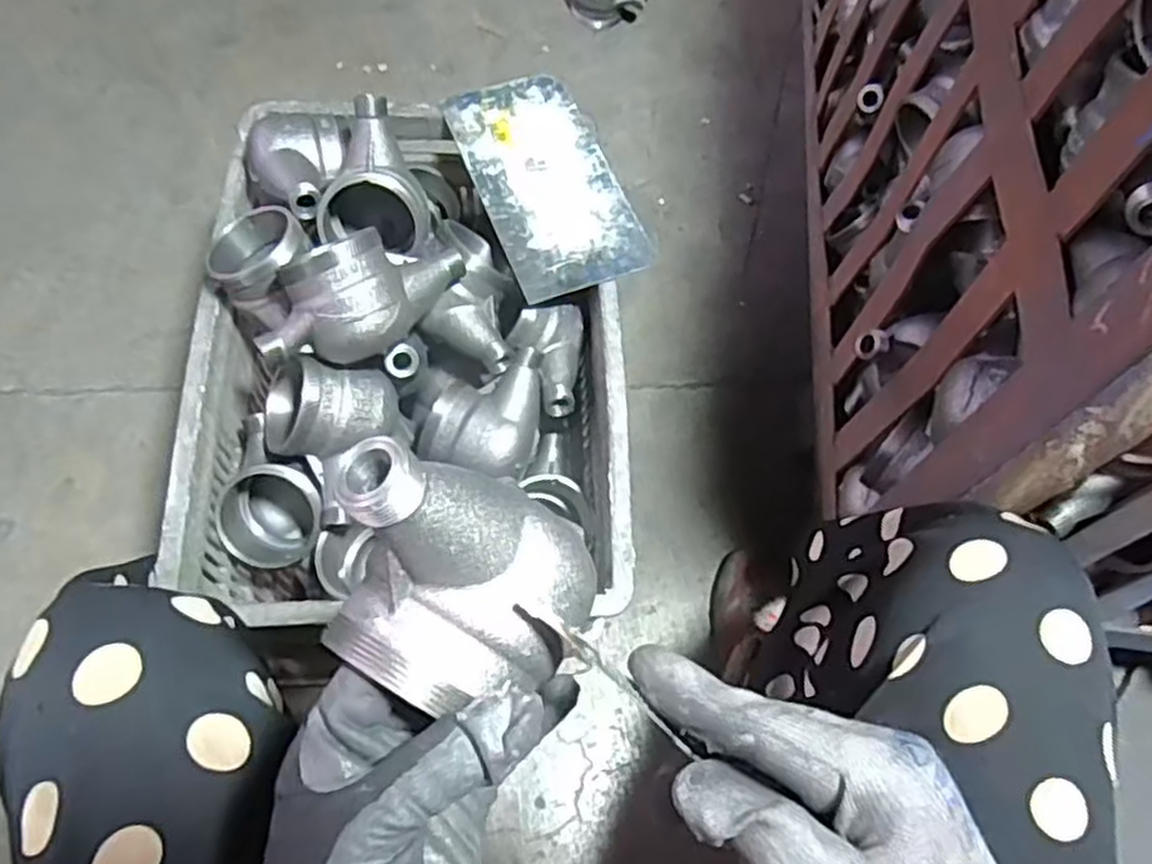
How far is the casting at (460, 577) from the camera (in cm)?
28.6
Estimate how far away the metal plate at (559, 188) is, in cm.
74.3
